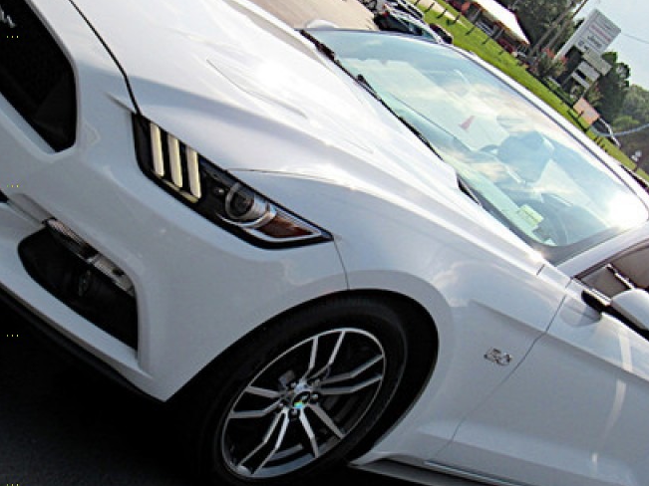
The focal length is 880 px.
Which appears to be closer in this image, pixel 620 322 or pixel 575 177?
pixel 620 322

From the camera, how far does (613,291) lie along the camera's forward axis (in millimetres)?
3762

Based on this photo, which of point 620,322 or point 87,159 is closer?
point 87,159

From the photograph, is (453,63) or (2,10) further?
(453,63)

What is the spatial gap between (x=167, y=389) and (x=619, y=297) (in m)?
1.68

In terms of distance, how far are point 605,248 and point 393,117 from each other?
39.3 inches

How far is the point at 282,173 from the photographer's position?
243 cm

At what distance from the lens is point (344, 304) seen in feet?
8.34

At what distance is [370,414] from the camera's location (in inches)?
113

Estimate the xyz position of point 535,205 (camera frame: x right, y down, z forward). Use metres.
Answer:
(0.85, -0.15, 3.56)

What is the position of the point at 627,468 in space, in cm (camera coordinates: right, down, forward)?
(126, 94, 370)

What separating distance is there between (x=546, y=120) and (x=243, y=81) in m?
2.17

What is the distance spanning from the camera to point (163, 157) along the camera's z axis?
2.34 metres

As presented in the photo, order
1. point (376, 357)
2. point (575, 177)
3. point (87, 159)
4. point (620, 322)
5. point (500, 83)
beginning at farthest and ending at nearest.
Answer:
point (500, 83) → point (575, 177) → point (620, 322) → point (376, 357) → point (87, 159)

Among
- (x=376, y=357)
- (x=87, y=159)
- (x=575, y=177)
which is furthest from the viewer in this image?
(x=575, y=177)

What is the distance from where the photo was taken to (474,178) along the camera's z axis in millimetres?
3495

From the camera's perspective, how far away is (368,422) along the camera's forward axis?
290 centimetres

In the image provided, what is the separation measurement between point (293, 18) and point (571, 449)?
1119 cm

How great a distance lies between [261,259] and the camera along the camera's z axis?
2.38 m

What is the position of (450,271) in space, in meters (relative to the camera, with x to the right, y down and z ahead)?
(0.39, 0.09, 2.71)

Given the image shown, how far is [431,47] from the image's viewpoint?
4867 mm

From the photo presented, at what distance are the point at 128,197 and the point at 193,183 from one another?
0.58 feet

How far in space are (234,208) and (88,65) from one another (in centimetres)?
57
